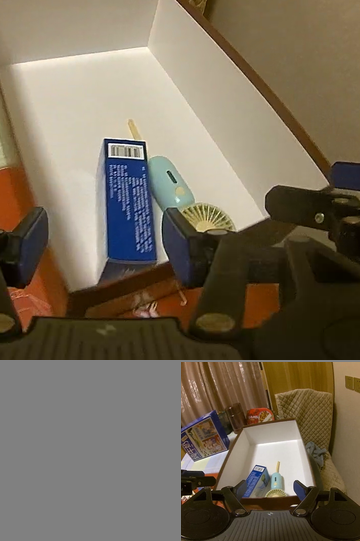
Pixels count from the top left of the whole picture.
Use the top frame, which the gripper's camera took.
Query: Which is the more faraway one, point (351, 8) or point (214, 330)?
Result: Point (351, 8)
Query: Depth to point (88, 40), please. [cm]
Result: 46.6 cm
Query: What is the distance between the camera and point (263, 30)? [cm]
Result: 85.5 cm
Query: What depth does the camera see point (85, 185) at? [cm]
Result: 37.5 cm
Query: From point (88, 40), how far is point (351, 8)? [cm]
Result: 54.1 cm
